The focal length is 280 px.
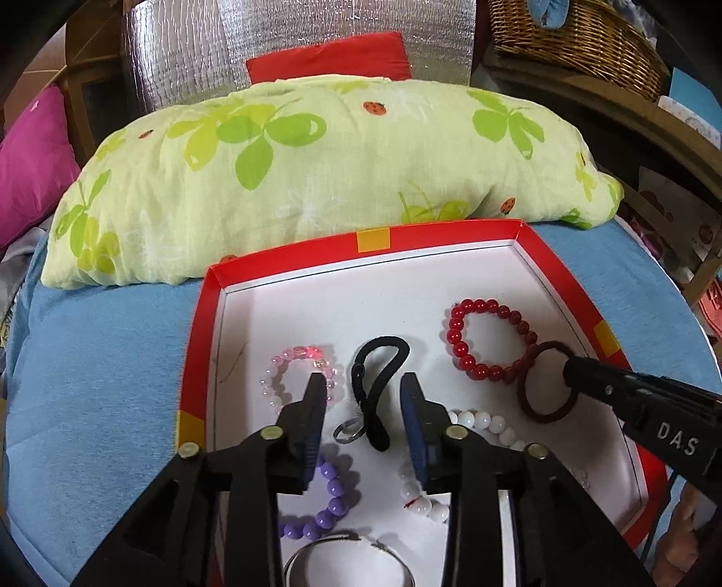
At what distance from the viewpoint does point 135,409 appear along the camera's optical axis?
0.141m

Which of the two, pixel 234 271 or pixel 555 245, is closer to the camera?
pixel 234 271

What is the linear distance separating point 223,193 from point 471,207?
0.205 meters

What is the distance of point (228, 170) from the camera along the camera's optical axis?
6.92 inches

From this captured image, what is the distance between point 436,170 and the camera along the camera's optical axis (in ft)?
0.633

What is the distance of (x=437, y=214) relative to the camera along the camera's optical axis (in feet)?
0.707

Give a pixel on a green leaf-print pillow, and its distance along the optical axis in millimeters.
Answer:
(315, 171), 186 millimeters

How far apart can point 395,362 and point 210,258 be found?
168 mm

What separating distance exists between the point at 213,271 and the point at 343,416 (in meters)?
0.140

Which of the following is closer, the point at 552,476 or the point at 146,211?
the point at 552,476

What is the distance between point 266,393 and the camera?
148 millimetres

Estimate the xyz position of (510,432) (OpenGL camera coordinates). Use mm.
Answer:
(79, -65, -121)

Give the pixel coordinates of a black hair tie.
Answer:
(377, 384)

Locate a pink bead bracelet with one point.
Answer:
(296, 366)

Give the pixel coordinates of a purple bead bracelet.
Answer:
(325, 505)

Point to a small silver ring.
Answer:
[346, 430]

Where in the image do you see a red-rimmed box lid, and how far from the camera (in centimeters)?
(198, 342), 15.0 centimeters

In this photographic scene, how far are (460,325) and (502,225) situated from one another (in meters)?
0.114

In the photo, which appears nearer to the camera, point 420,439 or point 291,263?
point 420,439

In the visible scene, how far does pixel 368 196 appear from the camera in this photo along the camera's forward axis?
0.657 ft

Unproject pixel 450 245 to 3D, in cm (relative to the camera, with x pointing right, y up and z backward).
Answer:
(7.4, 5.3, -21.6)

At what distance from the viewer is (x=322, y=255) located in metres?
0.202

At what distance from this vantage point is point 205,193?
0.587 ft
